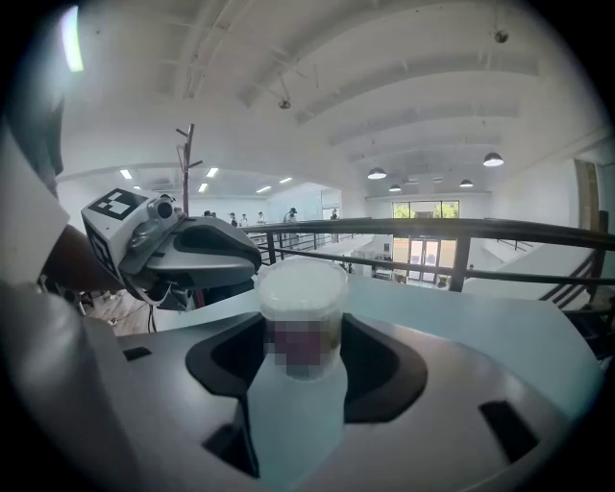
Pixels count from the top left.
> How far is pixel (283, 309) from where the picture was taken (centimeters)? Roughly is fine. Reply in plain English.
About 7 cm.
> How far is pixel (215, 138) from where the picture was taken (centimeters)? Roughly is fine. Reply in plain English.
About 242 cm.
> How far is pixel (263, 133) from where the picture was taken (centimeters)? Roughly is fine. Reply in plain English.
About 295 cm.
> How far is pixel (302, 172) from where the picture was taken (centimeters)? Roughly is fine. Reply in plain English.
About 417 cm.
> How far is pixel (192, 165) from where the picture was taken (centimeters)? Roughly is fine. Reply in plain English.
About 70 cm.
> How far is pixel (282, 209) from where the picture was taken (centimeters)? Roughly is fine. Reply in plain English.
About 619 cm.
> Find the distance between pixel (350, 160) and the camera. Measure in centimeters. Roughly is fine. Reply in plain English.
Somewhere near 497 cm.
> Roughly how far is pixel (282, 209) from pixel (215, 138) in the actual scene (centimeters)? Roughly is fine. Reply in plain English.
About 396 cm apart.
